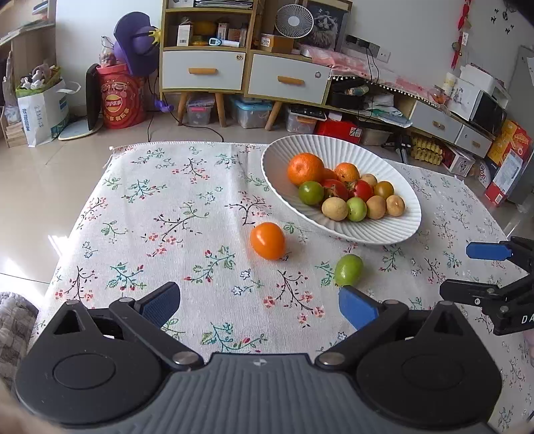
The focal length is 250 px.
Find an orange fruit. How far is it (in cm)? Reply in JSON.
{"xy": [268, 240], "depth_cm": 22.1}
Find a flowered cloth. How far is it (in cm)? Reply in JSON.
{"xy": [174, 214], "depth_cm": 25.6}
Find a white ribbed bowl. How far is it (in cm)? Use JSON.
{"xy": [384, 230], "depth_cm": 24.2}
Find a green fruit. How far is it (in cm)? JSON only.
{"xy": [349, 269], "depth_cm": 21.0}
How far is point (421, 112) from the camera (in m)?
1.047
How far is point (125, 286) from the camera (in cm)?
18.9
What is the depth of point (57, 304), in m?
0.159
